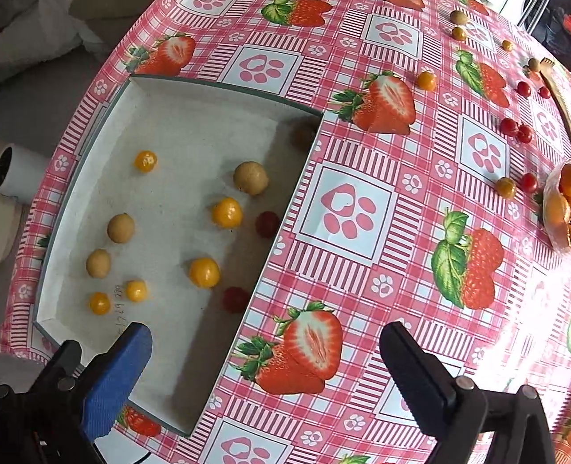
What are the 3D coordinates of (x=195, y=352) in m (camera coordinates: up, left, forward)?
(-0.103, 0.076, 0.209)

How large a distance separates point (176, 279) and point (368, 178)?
0.611 ft

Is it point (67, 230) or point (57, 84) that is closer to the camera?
point (67, 230)

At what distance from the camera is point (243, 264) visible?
21.8 cm

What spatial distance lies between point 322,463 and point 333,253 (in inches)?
7.93

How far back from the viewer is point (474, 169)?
0.223 meters

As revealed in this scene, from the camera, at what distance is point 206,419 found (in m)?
0.202

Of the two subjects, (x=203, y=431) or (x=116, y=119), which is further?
(x=116, y=119)

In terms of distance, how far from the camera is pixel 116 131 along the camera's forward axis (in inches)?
9.43

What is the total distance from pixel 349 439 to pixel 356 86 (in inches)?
13.32

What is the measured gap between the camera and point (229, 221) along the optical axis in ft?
0.681

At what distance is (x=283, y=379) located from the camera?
0.205 m

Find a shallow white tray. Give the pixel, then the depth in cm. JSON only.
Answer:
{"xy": [165, 91], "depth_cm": 23.7}

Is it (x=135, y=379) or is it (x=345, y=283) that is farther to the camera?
(x=345, y=283)

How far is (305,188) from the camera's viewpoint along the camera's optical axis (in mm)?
230

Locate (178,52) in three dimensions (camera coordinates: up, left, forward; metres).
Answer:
(0.223, 0.125, 0.263)

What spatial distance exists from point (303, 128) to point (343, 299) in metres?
0.148

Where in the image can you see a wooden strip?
(564, 113)

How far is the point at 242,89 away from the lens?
21.1 centimetres
